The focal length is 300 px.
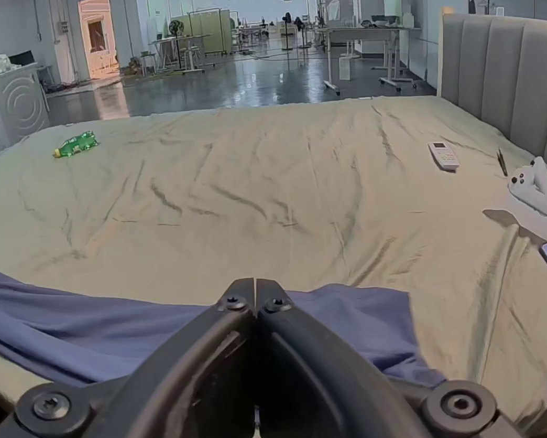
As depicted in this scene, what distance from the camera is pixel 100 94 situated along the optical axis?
4626mm

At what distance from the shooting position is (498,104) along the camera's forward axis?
2.280 ft

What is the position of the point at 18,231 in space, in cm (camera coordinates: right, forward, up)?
(-55.5, 50.1, -6.1)

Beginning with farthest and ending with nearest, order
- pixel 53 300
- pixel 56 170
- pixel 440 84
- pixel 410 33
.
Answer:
1. pixel 410 33
2. pixel 440 84
3. pixel 56 170
4. pixel 53 300

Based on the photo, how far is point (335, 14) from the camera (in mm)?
5755

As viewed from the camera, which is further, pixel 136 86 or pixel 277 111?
pixel 136 86

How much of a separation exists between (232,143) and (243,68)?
16.308ft

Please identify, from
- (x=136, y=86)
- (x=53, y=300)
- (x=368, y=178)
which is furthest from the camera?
(x=136, y=86)

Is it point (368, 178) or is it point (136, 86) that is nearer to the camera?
point (368, 178)

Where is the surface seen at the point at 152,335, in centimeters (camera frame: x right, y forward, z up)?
(-14.3, 33.2, -14.8)

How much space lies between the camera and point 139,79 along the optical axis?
17.359ft

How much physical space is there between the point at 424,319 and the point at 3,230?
81.7 cm

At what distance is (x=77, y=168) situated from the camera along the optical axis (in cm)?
75.9

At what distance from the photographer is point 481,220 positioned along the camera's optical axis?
45.7cm

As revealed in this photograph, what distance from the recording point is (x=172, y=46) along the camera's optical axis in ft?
18.295

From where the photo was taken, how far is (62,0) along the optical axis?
4.851m

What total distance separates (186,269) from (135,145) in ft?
2.042

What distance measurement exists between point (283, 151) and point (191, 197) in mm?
278

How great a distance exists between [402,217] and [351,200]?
0.104 m

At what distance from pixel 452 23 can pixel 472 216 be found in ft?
2.769

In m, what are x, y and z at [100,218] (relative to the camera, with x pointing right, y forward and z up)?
(-0.352, 0.546, -0.013)

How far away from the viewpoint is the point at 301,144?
0.779 m

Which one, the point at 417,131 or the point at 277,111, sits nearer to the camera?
the point at 417,131
